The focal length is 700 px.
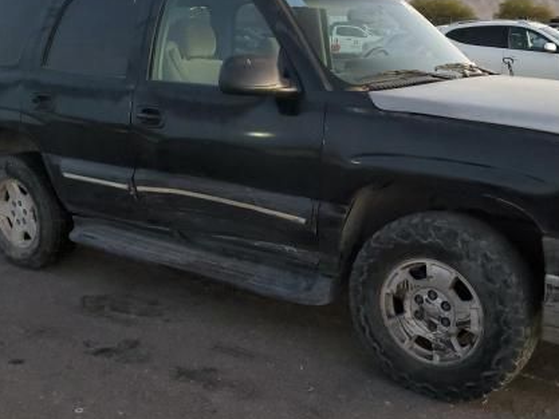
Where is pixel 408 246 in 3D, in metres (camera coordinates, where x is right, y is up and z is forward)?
(0.57, -0.17, 3.08)

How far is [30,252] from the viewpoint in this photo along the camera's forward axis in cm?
495

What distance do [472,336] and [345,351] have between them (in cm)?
82

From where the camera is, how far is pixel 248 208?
3621 mm

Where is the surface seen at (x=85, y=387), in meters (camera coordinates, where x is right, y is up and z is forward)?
(-0.92, -0.84, 3.38)

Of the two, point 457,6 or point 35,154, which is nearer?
point 35,154

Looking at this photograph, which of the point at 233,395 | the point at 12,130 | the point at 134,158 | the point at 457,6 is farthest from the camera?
the point at 457,6

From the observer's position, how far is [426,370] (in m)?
3.17

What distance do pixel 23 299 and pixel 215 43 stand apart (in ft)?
6.77

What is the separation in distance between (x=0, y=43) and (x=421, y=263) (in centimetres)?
339

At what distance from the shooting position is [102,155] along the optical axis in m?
4.23

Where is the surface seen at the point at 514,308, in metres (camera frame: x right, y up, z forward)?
(0.98, -0.41, 2.87)

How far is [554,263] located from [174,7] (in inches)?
96.6

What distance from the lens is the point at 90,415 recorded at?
3.14 meters

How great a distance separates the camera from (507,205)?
112 inches

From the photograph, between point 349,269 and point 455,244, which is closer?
point 455,244

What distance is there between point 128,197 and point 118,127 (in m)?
0.41

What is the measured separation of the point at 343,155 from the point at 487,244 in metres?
0.76

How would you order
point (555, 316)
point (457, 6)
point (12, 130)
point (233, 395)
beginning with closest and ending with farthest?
point (555, 316) < point (233, 395) < point (12, 130) < point (457, 6)

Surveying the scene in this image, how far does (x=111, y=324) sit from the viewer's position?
4.11 meters

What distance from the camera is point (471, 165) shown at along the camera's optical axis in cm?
286

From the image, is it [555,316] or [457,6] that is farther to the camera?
[457,6]

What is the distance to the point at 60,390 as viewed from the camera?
3369 mm
